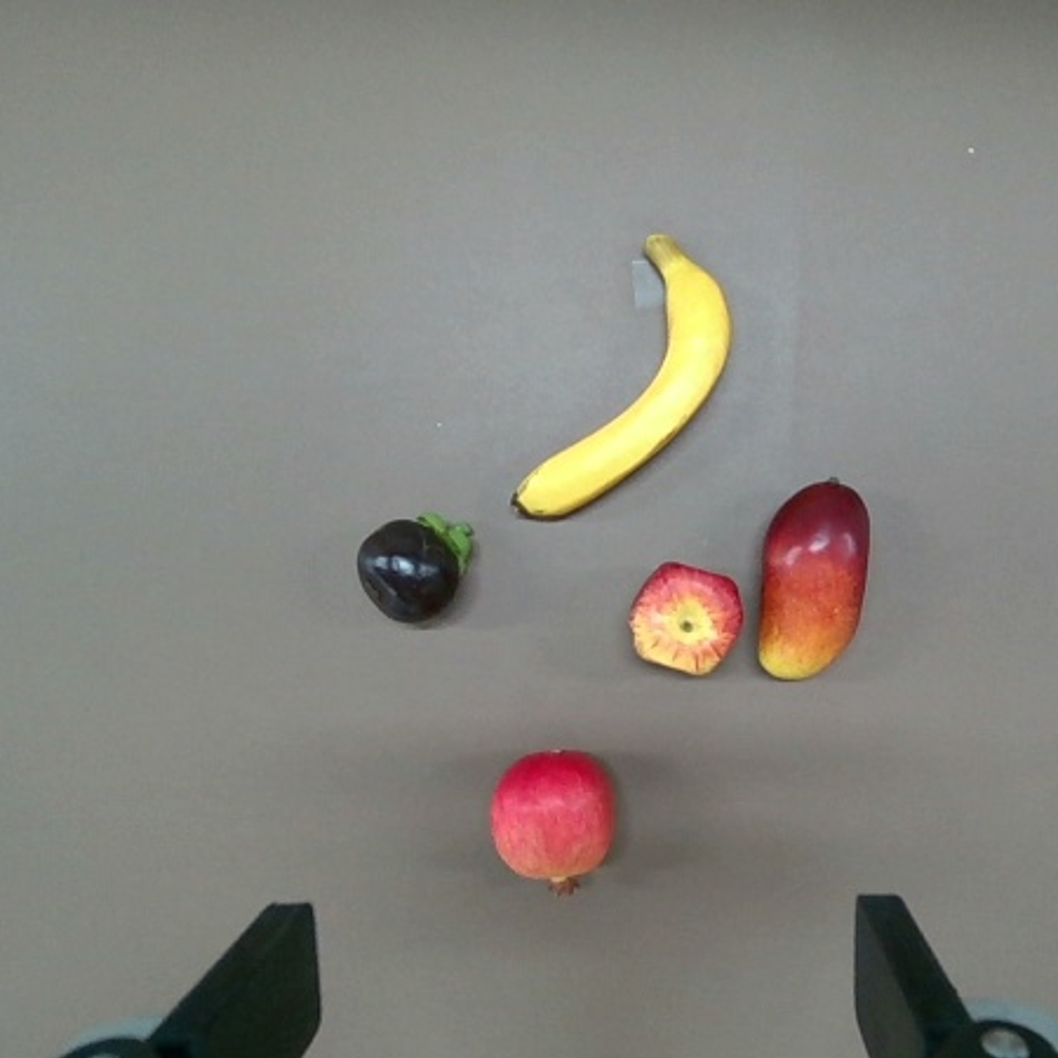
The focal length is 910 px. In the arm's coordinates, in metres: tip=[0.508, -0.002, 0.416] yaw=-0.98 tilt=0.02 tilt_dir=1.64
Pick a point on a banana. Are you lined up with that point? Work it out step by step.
Banana: pixel (586, 469)
Where the gripper would land: (641, 632)
Gap right in the picture ≈ -0.032 m
Gap up in the picture ≈ 0.095 m
Picture right, in the arm's axes = (cos(yaw), sin(yaw)) = (cos(-0.98), sin(-0.98)) = (0.557, -0.830)
Picture up, in the arm's axes = (-sin(yaw), cos(yaw)) = (0.830, 0.557)
Move = gap right · picture right + gap up · picture up = -0.032 · (0.557, -0.830) + 0.095 · (0.830, 0.557) = (0.061, 0.079) m
Goal = tip + move = (0.508, -0.002) + (0.061, 0.079) = (0.569, 0.077) m
Distance to move = √(0.061² + 0.079²) = 0.100 m
Lined up (within 0.02 m)? 0.100 ≥ 0.02, so no
